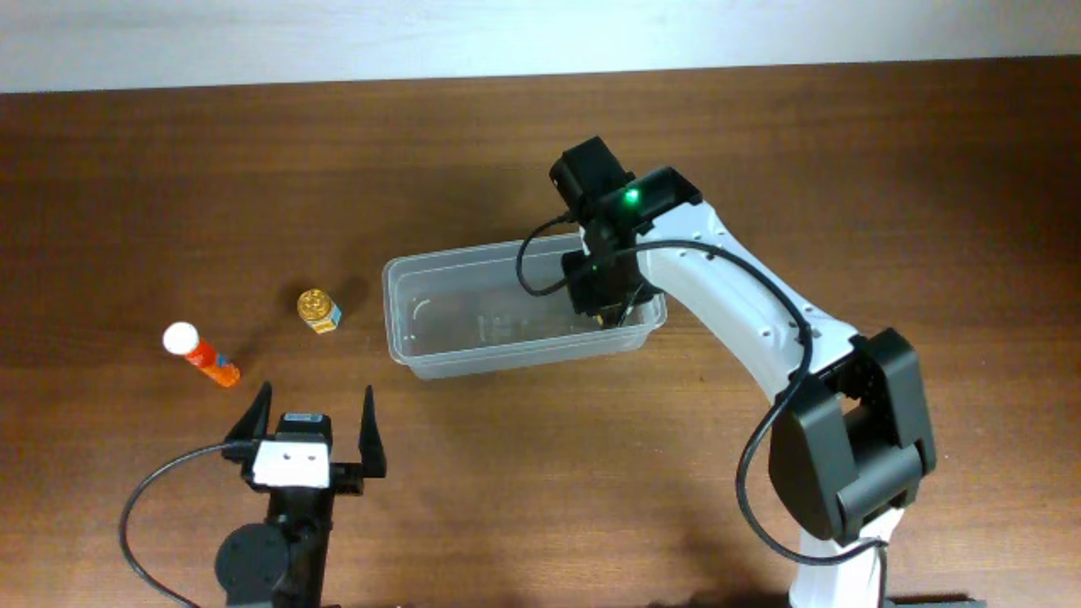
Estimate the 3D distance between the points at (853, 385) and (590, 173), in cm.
28.7
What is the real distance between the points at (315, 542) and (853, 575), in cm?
44.4
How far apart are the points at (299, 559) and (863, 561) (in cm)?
43.4
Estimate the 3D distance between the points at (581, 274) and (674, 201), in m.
0.20
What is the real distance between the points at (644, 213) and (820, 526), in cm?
25.6
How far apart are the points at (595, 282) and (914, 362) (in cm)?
34.7
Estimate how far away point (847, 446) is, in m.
0.48
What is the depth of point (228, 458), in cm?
70.6
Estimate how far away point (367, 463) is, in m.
0.72
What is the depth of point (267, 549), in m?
0.60
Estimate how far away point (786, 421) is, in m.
0.48
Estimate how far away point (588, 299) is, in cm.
77.9
